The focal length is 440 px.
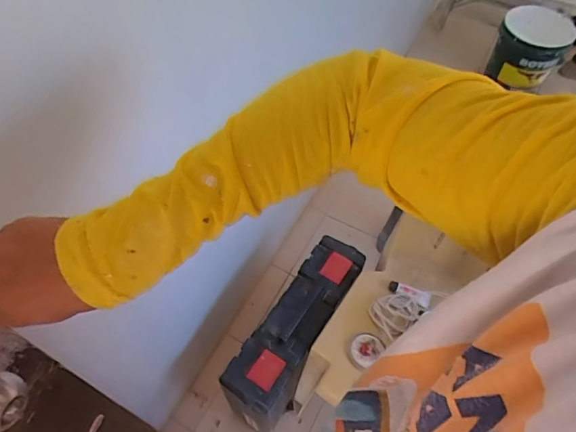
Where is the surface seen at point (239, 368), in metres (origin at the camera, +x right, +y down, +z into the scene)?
(-0.121, 0.382, 1.093)

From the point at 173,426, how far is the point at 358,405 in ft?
4.111

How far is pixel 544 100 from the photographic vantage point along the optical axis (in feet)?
0.846

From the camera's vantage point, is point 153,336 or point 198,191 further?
point 153,336

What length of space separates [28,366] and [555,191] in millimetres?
528

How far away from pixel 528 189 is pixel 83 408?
0.655 m

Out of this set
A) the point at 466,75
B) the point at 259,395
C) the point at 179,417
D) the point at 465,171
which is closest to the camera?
the point at 465,171

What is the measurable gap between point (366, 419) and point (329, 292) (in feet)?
2.924

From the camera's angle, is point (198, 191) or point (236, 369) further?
point (236, 369)

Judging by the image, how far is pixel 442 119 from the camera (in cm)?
28.8

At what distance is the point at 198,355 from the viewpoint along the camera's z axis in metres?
1.482

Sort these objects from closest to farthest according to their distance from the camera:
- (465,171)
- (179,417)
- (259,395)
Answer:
1. (465,171)
2. (259,395)
3. (179,417)

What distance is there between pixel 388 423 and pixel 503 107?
228mm

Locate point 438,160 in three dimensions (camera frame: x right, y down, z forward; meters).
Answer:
(0.098, -0.036, 0.284)

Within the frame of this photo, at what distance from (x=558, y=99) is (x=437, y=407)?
0.622ft

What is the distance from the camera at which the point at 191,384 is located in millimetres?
1456

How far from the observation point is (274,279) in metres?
1.725

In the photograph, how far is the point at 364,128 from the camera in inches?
12.70

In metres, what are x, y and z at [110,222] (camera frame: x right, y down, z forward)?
(-0.119, 0.004, 0.293)

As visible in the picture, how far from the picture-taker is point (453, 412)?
23.5cm

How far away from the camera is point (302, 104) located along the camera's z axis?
12.80 inches

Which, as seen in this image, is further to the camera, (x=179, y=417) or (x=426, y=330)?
(x=179, y=417)

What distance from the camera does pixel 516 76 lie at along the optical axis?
8.060ft
